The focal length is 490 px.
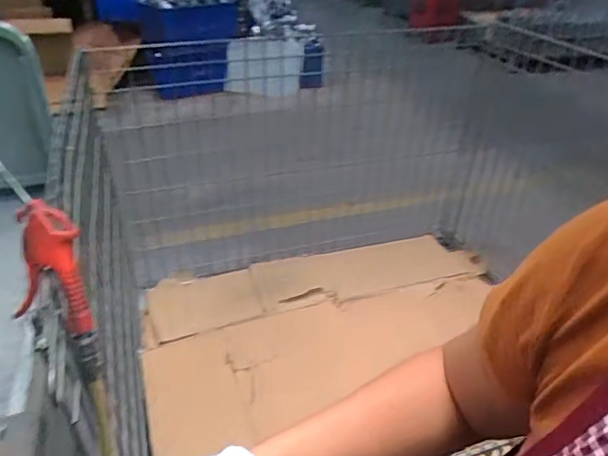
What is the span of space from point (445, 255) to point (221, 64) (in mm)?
955

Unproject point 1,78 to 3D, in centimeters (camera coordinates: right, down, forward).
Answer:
(-46.4, -22.8, 74.3)

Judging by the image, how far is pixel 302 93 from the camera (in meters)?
1.974

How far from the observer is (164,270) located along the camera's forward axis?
1.606 metres

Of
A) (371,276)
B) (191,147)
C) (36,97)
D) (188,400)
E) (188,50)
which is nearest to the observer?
(36,97)

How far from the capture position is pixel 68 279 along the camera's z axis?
0.476 m

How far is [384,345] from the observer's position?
1.345 m

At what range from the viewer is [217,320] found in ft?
4.876

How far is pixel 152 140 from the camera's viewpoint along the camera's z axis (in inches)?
51.04

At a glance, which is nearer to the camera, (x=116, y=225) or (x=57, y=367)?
(x=57, y=367)

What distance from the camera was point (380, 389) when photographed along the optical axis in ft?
1.299

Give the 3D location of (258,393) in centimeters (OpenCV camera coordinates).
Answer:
(-10.5, 38.3, 111.9)

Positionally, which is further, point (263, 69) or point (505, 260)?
point (505, 260)

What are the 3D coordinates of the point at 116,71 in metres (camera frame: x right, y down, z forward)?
(-0.485, -0.402, 1.256)

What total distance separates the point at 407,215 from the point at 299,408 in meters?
0.811

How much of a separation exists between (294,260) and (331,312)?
380 mm

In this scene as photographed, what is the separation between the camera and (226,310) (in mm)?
1513

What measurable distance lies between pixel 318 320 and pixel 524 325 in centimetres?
102.1

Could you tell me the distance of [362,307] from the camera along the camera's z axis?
1.339m

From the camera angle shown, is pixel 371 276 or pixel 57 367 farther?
pixel 371 276

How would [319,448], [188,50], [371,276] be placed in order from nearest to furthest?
[319,448] → [188,50] → [371,276]

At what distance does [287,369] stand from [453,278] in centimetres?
67.6

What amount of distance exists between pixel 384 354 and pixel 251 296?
1.532ft
